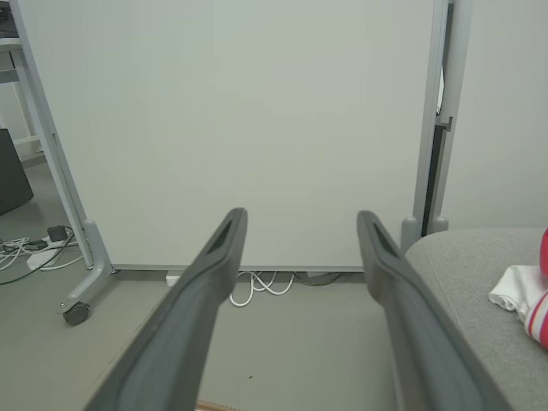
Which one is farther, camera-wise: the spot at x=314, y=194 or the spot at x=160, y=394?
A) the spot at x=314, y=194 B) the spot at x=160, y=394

A

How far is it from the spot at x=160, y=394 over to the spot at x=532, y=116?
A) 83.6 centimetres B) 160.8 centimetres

A

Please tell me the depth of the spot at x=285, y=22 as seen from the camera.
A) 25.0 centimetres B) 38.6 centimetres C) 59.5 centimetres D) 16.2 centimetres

C

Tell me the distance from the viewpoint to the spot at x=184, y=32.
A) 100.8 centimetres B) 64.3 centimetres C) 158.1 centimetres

B

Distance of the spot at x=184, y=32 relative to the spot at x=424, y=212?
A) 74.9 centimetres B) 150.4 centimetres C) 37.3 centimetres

A

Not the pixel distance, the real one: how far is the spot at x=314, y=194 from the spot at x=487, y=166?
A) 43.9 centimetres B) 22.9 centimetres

A

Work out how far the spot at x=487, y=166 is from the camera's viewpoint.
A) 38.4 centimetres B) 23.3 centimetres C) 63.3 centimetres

C

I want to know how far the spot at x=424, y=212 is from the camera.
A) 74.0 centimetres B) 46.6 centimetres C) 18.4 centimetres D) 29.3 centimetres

A

